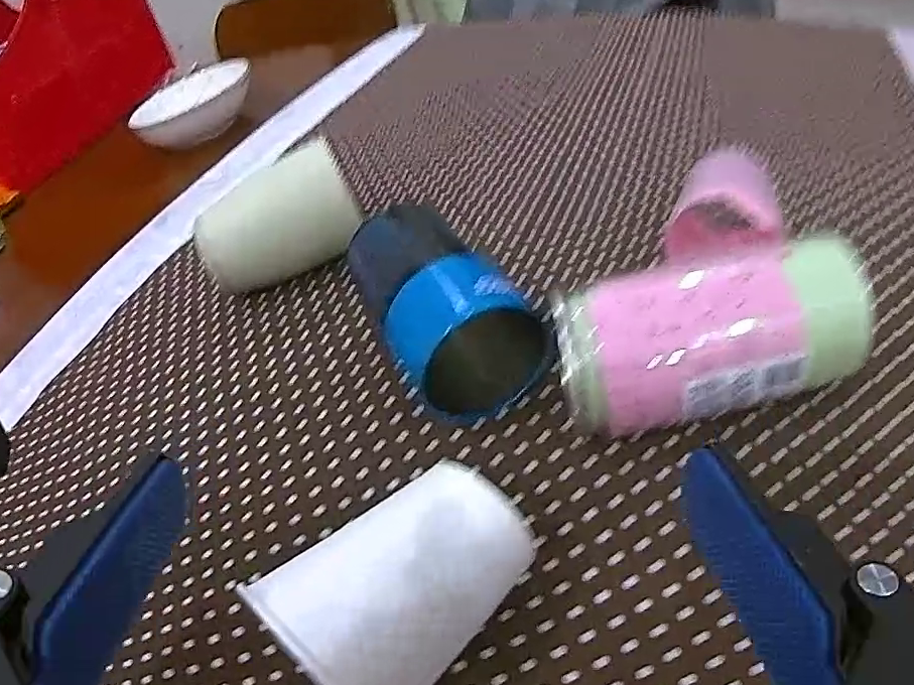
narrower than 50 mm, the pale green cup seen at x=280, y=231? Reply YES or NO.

NO

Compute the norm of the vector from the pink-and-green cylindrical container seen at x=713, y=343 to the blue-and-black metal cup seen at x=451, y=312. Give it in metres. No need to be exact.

About 0.11 m

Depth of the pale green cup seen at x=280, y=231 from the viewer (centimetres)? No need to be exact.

About 38 cm

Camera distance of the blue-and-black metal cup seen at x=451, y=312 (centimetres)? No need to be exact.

About 26 cm

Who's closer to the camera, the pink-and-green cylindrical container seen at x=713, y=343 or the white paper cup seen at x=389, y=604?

The white paper cup

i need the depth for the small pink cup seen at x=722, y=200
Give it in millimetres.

About 277 mm

